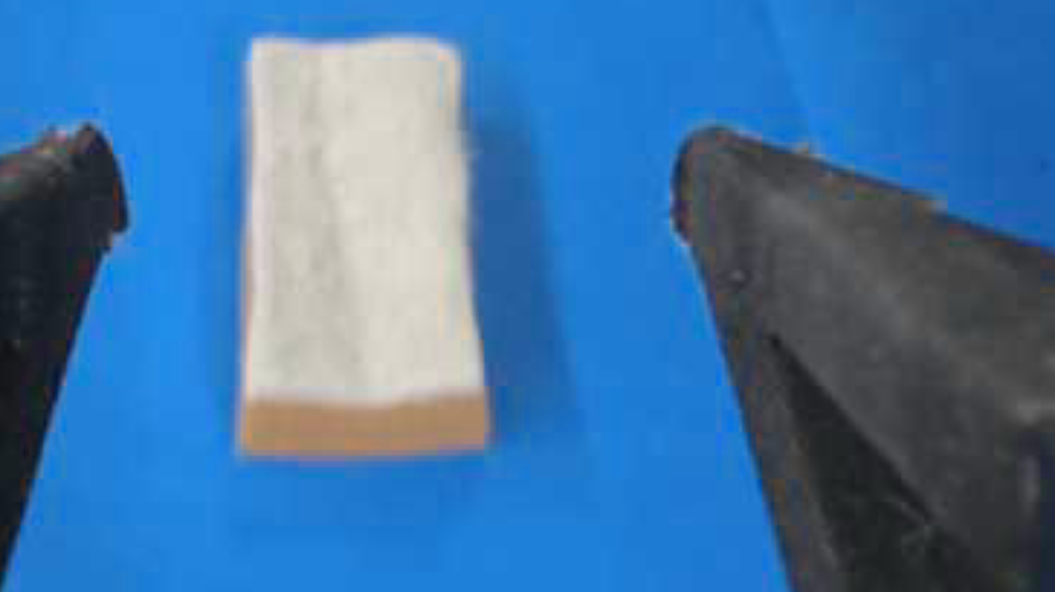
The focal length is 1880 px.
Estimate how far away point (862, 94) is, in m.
0.518
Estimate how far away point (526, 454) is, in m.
0.444
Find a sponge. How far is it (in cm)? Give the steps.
Pixel: (357, 245)
Edge pixels: (242, 248), (473, 248)
Span in the image = 473 − 242 = 231 px
Real span ≈ 5.5 cm
Depth = focal length × real span ÷ span in the image = 1880 × 5.5 ÷ 231 = 44.8 cm
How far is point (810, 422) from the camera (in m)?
0.133
